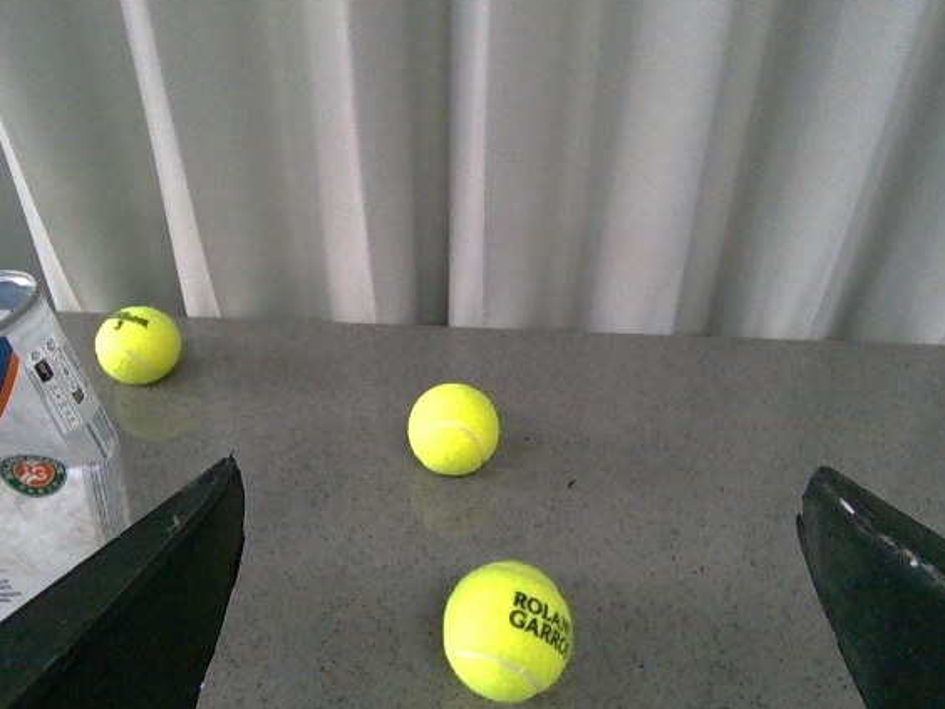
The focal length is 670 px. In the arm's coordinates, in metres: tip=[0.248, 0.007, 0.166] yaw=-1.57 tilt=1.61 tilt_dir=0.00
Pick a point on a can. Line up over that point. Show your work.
Can: pixel (12, 443)
Going straight down, the gripper lands: below the picture
Gap right in the picture ~ -0.179 m
Gap up in the picture ~ 0.125 m
Picture right, in the arm's axes = (cos(yaw), sin(yaw)) = (cos(-1.57), sin(-1.57)) = (0.001, -1.000)
Picture up, in the arm's axes = (-sin(yaw), cos(yaw)) = (1.000, 0.001)
Move = gap right * picture right + gap up * picture up = -0.179 * (0.001, -1.000) + 0.125 * (1.000, 0.001) = (0.125, 0.179) m
New position = tip + move = (0.248, 0.007) + (0.125, 0.179) = (0.373, 0.186) m
Distance to move = sqrt(0.125**2 + 0.179**2) = 0.218 m
Already lined up (within 0.02 m)? 0.218 >= 0.02, so no
